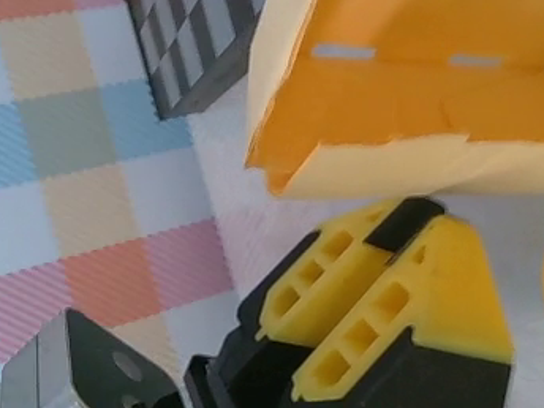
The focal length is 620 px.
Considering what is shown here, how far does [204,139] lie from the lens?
0.63 m

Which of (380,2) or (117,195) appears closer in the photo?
(380,2)

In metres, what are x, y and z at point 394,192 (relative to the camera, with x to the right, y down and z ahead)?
(0.035, -0.003, 0.177)

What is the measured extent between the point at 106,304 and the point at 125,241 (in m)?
0.07

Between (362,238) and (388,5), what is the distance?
66mm

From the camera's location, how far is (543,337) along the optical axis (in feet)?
0.78

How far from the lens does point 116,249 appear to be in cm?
69.5

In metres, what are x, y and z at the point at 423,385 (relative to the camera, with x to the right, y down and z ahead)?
(0.038, 0.045, 0.151)

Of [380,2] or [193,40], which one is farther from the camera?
[193,40]

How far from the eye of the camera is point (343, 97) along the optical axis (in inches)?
7.02

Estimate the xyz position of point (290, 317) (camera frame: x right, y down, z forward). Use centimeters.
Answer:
(0.6, 3.4, 18.5)

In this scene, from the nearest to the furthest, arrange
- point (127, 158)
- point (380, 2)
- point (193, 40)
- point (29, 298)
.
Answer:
point (380, 2), point (193, 40), point (29, 298), point (127, 158)

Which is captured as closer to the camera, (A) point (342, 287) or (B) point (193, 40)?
(A) point (342, 287)

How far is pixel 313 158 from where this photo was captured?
0.488 feet

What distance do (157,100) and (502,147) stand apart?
46.2cm

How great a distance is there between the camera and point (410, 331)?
14.9 cm

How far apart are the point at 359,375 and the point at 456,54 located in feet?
0.34

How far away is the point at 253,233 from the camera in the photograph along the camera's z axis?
1.828ft

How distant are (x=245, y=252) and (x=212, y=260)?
14.1 centimetres

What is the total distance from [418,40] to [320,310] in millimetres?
86

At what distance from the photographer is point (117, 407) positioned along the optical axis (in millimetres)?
143

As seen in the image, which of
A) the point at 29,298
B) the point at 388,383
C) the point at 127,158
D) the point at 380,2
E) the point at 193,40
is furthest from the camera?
the point at 127,158

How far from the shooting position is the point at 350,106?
177 millimetres
